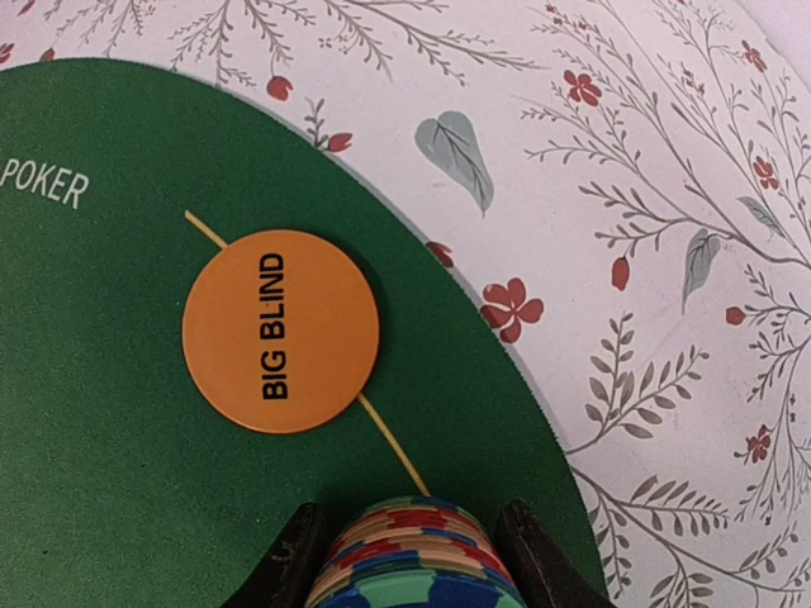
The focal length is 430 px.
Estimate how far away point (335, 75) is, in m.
0.116
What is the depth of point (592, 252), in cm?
11.4
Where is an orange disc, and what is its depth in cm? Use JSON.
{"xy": [280, 317], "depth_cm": 9.9}
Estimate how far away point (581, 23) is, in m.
0.130
